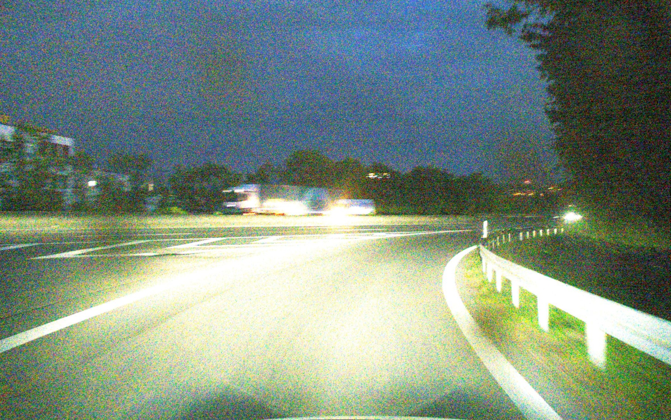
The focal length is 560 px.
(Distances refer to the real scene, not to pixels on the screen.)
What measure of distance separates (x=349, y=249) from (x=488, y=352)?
14306 millimetres

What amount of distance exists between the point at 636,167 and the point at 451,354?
8.83 meters

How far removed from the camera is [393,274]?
1364cm

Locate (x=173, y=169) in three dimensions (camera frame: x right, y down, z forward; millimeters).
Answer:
(-20673, -4385, 69703)

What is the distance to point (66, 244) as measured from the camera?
65.4 feet

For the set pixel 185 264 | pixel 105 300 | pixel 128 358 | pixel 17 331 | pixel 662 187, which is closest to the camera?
pixel 128 358

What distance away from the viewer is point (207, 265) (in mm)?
13592

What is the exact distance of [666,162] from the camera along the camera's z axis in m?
10.8

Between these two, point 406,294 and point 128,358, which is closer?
point 128,358

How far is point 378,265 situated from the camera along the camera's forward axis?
51.7 feet

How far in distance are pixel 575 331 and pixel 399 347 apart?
241cm

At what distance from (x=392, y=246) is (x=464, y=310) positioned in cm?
1475

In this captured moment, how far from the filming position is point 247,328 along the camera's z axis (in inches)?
272

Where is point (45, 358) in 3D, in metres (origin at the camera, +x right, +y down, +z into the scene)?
(-2.76, 1.35, 5.27)

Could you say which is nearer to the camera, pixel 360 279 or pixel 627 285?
pixel 627 285

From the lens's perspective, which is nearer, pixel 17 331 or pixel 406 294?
pixel 17 331

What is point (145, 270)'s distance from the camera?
12316 mm

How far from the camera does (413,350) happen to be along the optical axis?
6.31 metres

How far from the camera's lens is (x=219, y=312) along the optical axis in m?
7.88

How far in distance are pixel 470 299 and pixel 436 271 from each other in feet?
15.1

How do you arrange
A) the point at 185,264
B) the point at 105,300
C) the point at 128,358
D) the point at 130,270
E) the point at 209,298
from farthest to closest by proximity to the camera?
1. the point at 185,264
2. the point at 130,270
3. the point at 209,298
4. the point at 105,300
5. the point at 128,358

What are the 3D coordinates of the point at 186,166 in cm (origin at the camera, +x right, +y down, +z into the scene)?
(-1937, -483, 7070)

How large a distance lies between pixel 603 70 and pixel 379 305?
664 centimetres
